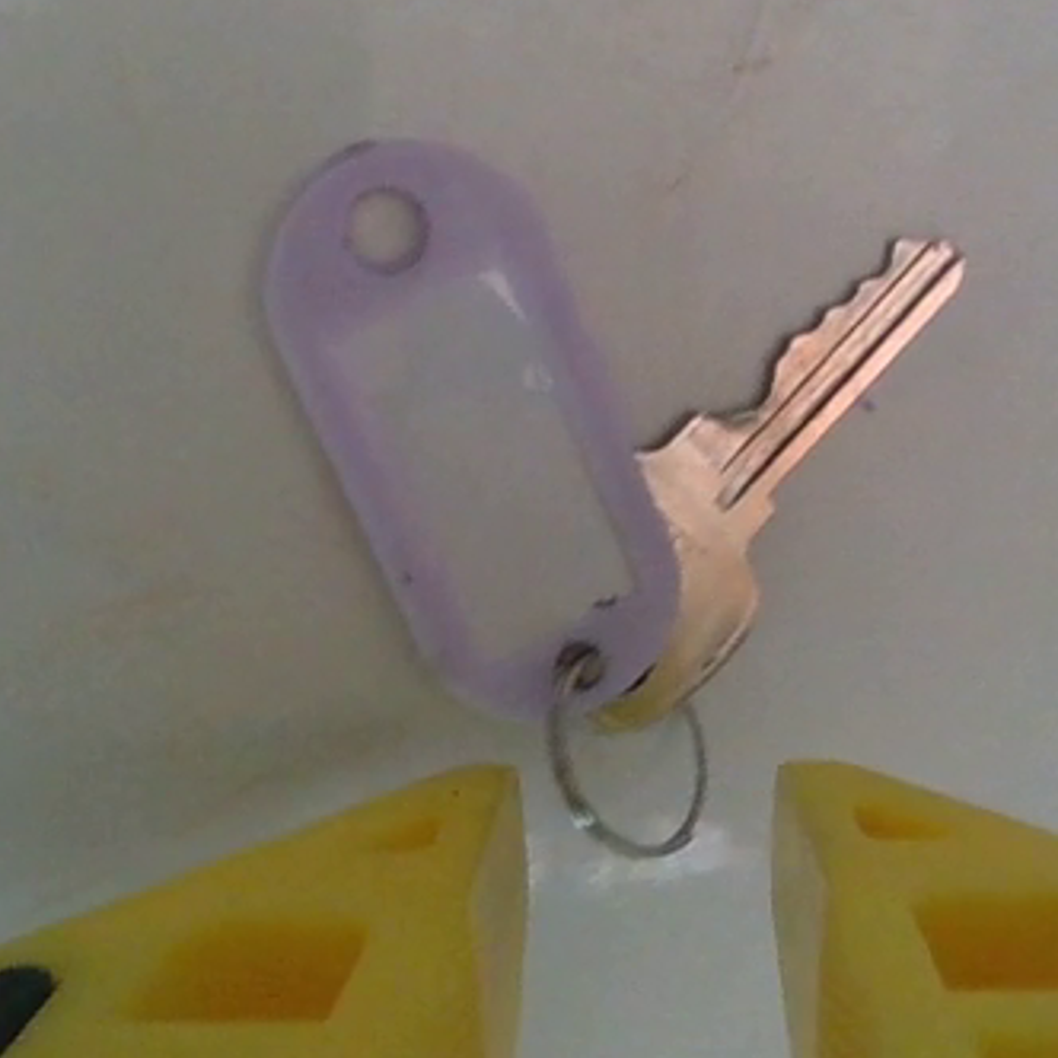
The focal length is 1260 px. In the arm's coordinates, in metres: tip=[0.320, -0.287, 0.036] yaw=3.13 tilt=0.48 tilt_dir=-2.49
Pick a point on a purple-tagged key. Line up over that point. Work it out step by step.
Purple-tagged key: at (466, 438)
Where the gripper would land: (577, 732)
Error right in the picture ≈ -0.008 m
Error up in the picture ≈ 0.027 m
Picture right, in the arm's axes = (cos(yaw), sin(yaw)) = (cos(3.13), sin(3.13)) = (-1.000, 0.012)
Picture up, in the arm's axes = (-sin(yaw), cos(yaw)) = (-0.012, -1.000)
Move = error right × picture right + error up × picture up = -0.008 × (-1.000, 0.012) + 0.027 × (-0.012, -1.000) = (0.008, -0.027) m
New position = tip + move = (0.320, -0.287) + (0.008, -0.027) = (0.328, -0.314) m
Length of the move = √(0.008² + (-0.027)²) = 0.028 m
Lined up to begin with (within 0.02 m)? 0.028 ≥ 0.02, so no
